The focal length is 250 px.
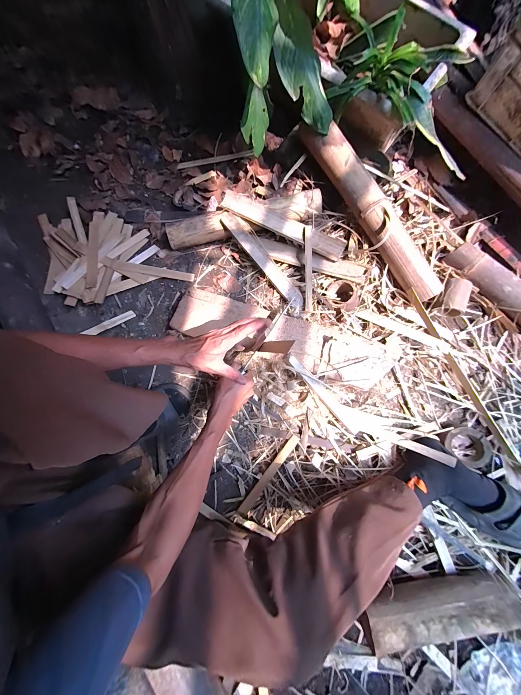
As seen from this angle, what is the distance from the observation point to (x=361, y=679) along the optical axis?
1.665 feet

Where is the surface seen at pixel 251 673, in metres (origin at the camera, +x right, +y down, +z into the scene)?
(-0.011, 0.378, 0.284)

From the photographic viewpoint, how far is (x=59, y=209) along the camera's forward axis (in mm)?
770

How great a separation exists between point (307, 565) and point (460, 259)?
759 millimetres

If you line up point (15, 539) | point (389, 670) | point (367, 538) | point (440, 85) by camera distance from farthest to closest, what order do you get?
point (440, 85) → point (389, 670) → point (367, 538) → point (15, 539)

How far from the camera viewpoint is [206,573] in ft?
1.16

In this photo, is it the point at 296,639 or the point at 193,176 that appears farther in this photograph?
the point at 193,176

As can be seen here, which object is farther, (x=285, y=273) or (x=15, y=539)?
(x=285, y=273)

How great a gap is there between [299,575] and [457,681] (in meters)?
0.53

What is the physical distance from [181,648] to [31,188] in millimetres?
1268

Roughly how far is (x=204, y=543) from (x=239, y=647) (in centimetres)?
12.0

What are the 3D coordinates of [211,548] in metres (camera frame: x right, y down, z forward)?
(-0.075, 0.307, 0.374)

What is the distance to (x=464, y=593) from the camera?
1.540 ft

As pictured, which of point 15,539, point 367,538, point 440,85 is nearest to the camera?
point 15,539

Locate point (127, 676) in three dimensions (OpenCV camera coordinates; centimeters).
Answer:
(-22.6, 55.7, 41.5)

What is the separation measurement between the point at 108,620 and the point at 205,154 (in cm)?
108.7

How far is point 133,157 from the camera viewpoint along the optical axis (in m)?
0.84

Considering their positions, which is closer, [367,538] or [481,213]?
[367,538]

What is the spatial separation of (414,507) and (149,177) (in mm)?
1142

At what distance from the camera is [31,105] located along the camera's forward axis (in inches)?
36.39

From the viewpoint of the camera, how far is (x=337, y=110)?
601 mm

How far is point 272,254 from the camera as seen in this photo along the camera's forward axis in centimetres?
69.4

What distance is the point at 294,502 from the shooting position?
56.9 cm
